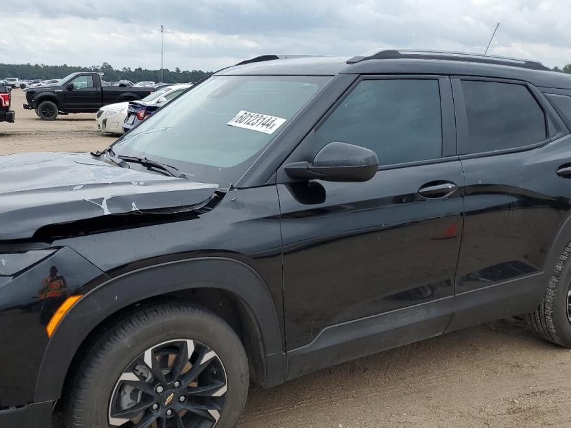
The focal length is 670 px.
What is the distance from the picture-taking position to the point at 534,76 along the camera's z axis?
171 inches

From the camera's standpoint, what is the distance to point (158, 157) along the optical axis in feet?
11.9

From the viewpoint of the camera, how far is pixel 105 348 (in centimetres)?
264

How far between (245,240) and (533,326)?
2.48m

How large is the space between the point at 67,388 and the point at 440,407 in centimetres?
206

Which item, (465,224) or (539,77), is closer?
(465,224)

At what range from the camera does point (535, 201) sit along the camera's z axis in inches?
158

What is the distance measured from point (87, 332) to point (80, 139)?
15213 millimetres

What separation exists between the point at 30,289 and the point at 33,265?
0.29 feet

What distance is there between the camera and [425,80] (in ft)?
12.3

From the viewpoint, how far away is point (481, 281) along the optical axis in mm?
3846

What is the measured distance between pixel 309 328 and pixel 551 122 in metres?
2.20

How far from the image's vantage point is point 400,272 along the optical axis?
3.47 metres

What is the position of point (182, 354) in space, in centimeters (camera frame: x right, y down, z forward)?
(-44, 60, 284)

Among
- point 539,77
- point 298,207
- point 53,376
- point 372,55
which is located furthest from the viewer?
point 539,77

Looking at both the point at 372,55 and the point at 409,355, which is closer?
the point at 372,55

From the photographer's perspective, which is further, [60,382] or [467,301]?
[467,301]

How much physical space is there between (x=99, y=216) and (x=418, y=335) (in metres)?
1.89

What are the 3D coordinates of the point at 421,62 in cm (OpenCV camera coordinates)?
(75, -84, 379)

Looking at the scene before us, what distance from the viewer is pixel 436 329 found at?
12.2 feet

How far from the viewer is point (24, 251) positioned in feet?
8.22

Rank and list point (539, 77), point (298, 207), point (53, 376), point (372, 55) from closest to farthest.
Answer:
1. point (53, 376)
2. point (298, 207)
3. point (372, 55)
4. point (539, 77)

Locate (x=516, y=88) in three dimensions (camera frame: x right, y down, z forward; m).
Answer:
(1.41, -0.76, 4.19)
